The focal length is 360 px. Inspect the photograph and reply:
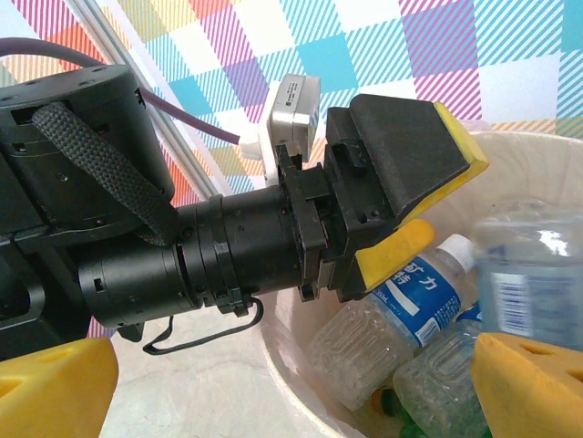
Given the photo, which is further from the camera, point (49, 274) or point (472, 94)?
point (472, 94)

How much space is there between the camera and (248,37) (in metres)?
0.615

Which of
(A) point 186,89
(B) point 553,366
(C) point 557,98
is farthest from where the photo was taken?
(A) point 186,89

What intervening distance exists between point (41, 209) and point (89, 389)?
9.2 centimetres

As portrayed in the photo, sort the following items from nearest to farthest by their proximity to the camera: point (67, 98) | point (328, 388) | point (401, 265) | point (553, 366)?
point (553, 366)
point (67, 98)
point (401, 265)
point (328, 388)

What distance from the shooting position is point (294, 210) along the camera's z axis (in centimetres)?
15.1

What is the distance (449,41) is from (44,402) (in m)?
0.554

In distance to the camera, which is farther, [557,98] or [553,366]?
[557,98]

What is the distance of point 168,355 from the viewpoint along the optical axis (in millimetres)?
659

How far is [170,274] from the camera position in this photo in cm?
16.3

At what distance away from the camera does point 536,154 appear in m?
0.277

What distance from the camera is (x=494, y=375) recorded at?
0.084 metres

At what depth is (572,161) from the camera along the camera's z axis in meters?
0.257

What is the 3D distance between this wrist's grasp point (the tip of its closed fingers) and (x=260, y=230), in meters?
0.083

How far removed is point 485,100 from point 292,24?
31.0cm

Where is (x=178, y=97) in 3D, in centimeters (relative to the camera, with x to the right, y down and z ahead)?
(-24.6, -27.9, 81.0)

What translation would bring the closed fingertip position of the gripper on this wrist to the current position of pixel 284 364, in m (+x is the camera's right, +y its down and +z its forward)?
(-0.003, 0.054, 0.127)

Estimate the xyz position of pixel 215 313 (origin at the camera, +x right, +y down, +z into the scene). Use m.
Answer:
(-0.139, 0.180, 0.693)

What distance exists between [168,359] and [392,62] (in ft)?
2.061

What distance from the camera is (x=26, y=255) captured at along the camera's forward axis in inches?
5.80

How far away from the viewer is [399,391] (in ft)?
0.886

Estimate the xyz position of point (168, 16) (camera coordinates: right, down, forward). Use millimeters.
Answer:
(-221, -379, 663)

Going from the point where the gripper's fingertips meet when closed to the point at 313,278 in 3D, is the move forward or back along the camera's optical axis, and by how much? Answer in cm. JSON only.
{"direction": "forward", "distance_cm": 8.4}

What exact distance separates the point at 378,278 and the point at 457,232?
0.186 meters

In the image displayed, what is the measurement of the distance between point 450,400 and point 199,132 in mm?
783

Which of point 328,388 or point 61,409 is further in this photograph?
point 328,388

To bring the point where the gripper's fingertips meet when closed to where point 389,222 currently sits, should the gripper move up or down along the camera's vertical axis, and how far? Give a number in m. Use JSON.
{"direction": "up", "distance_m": 0.034}
